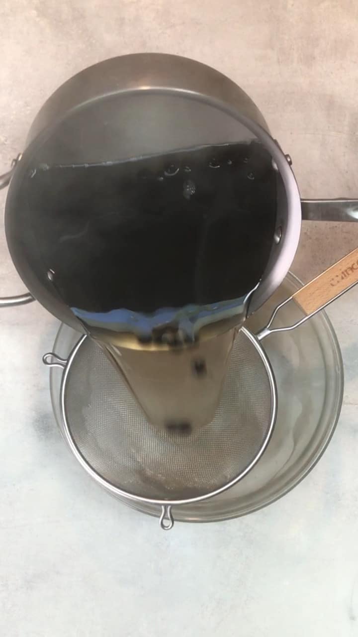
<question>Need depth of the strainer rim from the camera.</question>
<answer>668 mm.</answer>
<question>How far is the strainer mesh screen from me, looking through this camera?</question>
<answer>718 mm.</answer>
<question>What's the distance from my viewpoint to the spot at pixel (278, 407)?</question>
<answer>714 mm.</answer>
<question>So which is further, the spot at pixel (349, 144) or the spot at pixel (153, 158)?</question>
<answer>The spot at pixel (349, 144).</answer>
